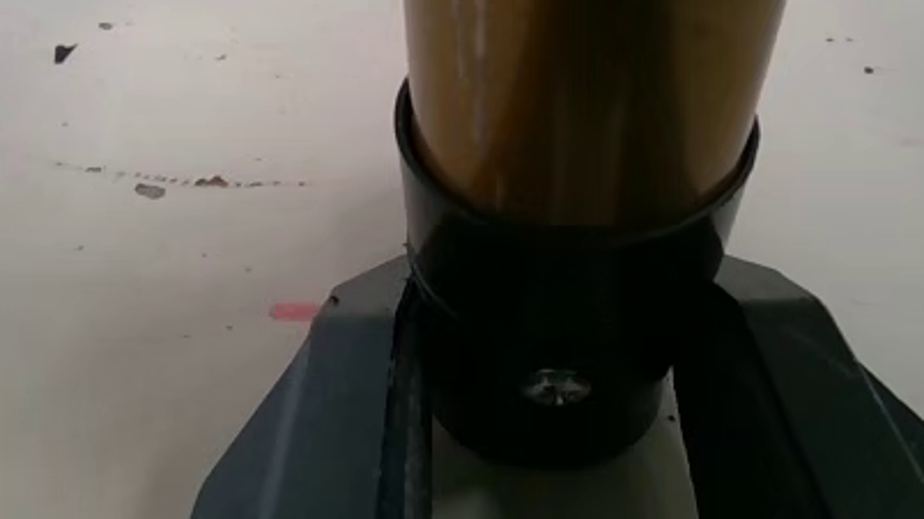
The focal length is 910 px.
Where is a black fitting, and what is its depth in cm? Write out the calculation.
Location: (548, 327)
Edges: (413, 268), (700, 304)
Span in the image = sqrt((700 - 413)^2 + (304 - 268)^2) = 289 px
True span ≈ 2.5 cm
Distance = focal length * true span / span in the image = 910 * 2.5 / 289 = 7.9 cm
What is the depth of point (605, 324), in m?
0.074
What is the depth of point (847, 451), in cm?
6.2
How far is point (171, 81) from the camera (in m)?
0.125
